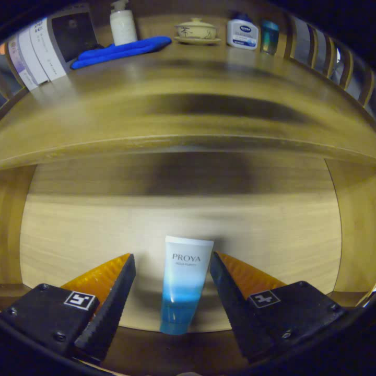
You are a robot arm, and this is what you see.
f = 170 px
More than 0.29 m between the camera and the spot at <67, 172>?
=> No.
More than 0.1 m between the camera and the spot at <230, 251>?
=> Yes.
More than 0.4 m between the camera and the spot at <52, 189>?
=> No.
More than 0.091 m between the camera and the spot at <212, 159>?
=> Yes.
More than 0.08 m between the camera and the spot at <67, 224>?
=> Yes.
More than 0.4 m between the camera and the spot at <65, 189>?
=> No.
